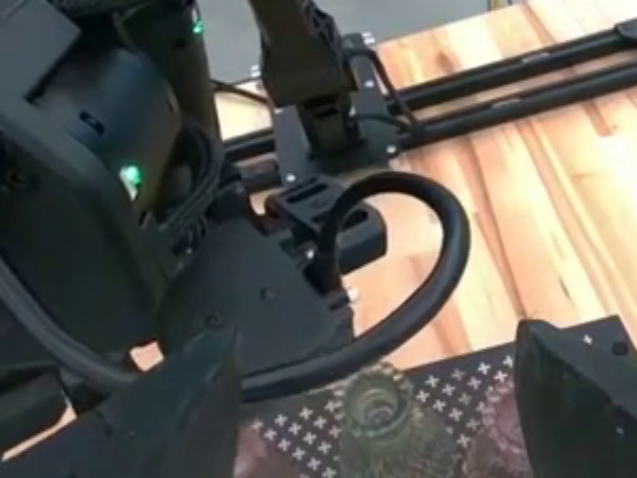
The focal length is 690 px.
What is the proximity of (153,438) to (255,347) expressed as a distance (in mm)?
146

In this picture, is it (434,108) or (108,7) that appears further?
(434,108)

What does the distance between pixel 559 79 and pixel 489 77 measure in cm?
7.4

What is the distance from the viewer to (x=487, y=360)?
0.420m

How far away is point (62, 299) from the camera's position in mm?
159

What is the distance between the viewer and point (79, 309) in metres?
0.161

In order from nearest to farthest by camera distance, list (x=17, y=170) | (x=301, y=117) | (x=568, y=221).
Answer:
1. (x=17, y=170)
2. (x=568, y=221)
3. (x=301, y=117)

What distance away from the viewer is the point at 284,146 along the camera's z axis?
73.9 cm

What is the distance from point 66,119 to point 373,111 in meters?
0.592

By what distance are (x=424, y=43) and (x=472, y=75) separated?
10.0 centimetres

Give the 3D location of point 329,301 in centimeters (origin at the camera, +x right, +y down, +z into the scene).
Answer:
(0.4, 2.1, 22.9)

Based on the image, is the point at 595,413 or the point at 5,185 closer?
the point at 595,413

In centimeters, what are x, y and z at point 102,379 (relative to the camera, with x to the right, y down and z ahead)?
(-5.1, 3.3, 16.1)

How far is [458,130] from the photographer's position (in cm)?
72.1

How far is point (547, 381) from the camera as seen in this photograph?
0.092 metres

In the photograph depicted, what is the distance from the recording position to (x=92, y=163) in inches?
5.53

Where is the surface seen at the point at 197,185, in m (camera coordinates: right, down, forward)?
(-0.039, -0.018, 0.223)

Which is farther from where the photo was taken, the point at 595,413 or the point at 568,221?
the point at 568,221

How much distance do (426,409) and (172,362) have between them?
343 mm

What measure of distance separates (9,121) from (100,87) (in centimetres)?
2.9

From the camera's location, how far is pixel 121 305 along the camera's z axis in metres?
0.161

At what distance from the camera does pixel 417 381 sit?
424mm

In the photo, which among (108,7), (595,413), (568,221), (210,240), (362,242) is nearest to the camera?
(595,413)
